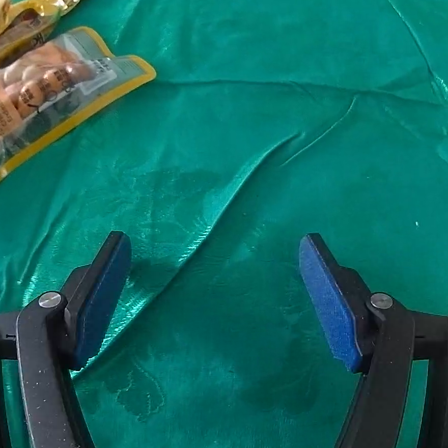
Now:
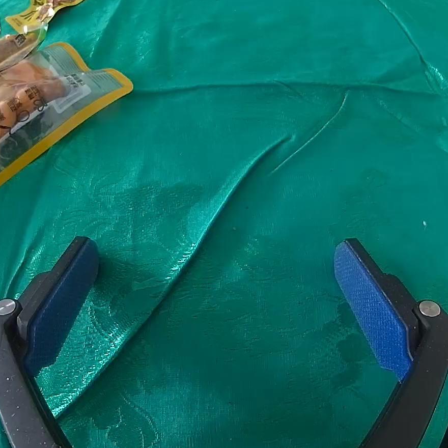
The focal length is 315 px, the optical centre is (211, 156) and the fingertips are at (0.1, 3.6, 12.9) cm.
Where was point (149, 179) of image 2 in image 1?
[169, 164]
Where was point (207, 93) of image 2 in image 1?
[227, 88]
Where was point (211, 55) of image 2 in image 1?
[231, 51]
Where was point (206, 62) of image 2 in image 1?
[226, 57]
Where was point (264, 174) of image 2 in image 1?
[275, 166]
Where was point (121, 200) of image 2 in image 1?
[143, 182]
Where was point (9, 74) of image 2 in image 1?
[36, 55]
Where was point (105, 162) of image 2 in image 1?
[129, 145]
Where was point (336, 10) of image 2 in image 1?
[351, 15]
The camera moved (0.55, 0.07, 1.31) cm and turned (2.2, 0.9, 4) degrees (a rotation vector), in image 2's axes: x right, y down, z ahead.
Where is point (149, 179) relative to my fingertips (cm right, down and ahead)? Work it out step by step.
In image 1: (169, 164)
Lens distortion: small
Corrected for the turn = (169, 164) rotated by (-2.2, -0.9, -4) degrees = (165, 179)
Disparity in x = 165 - 149 = 16 px
Pixels from centre = 165 - 211 = -46 px
Depth = (focal length * move right - pixels from centre * move ahead) / disparity = (315 * 0.55 - (-46) * 1.31) / 16 = (173.25 - (-60.26)) / 16 = 233.51 / 16 = 14.6 cm
Right of the camera = (x - centre x) * depth / focal length = (149 - 211) * 14.6 / 315 = -2.9 cm
Down from the camera = (y - centre y) * depth / focal length = (179 - 156) * 14.6 / 315 = 1.1 cm
From the fingertips = (right, down, depth) - fingertips = (-2.9, 1.1, 14.6) - (0.1, 3.6, 12.9) = (-3.0, -2.5, 1.7) cm
Between the fingers? no
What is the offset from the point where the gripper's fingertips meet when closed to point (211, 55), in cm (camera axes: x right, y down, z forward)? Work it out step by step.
In image 1: (231, 51)
Lens distortion: small
Corrected for the turn = (231, 51) rotated by (-2.2, -0.9, -4) degrees = (219, 63)
Disparity in x = 219 - 211 = 8 px, too small to triangulate
Depth: about 19.1 cm
Right of the camera: about 0.0 cm
Down from the camera: about -6.4 cm
From the fingertips = (right, down, depth) - fingertips = (0.0, -6.4, 19.1) - (0.1, 3.6, 12.9) = (-0.1, -10.0, 6.2) cm
Between the fingers? no
